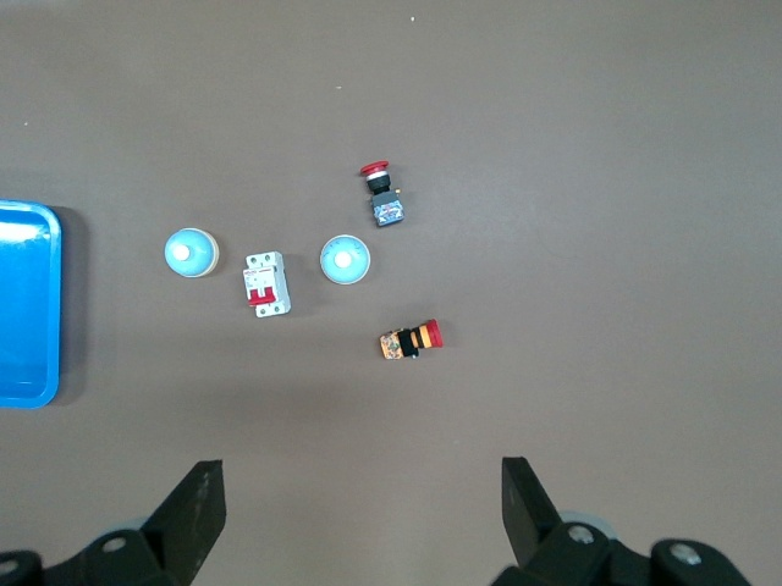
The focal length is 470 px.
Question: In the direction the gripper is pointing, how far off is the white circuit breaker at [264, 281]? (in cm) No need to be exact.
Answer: 40

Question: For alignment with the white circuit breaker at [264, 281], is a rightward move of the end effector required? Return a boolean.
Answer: false

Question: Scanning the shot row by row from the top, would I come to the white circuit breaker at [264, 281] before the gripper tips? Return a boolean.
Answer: true

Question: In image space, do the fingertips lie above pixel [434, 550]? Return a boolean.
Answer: true

